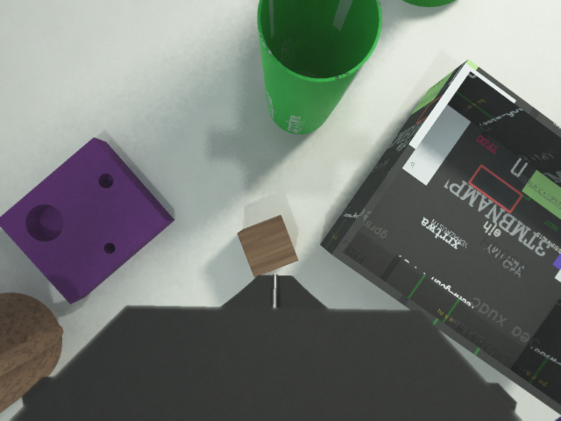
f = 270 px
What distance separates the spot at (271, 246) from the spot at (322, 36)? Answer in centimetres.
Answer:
around 13 cm
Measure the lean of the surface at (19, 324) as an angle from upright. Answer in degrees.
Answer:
around 0°
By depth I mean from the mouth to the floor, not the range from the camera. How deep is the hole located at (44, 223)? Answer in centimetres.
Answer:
around 1 cm
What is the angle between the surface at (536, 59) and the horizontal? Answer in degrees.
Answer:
around 0°
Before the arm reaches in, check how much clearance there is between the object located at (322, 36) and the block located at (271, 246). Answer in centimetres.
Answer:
around 6 cm
